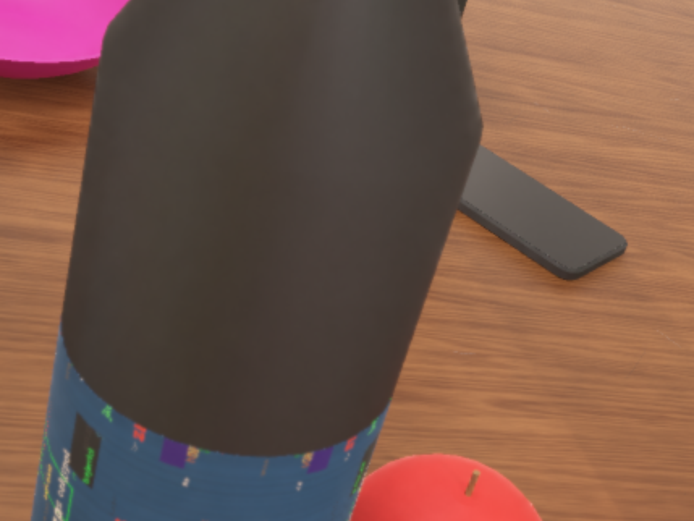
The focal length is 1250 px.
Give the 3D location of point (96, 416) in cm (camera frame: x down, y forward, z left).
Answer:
(3.7, 30.2, 6.0)

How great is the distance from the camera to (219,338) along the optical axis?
27.5 centimetres

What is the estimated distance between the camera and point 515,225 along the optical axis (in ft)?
2.354

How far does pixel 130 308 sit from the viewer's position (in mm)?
281

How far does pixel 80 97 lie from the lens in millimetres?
731

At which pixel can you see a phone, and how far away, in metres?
(536,219), 0.730 metres

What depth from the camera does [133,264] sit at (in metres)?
0.276

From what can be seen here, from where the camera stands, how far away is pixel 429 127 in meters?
0.263

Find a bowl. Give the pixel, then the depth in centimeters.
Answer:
(5, 12), 78.7 centimeters

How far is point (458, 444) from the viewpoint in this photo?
0.559 meters

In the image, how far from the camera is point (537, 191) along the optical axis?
0.759 meters
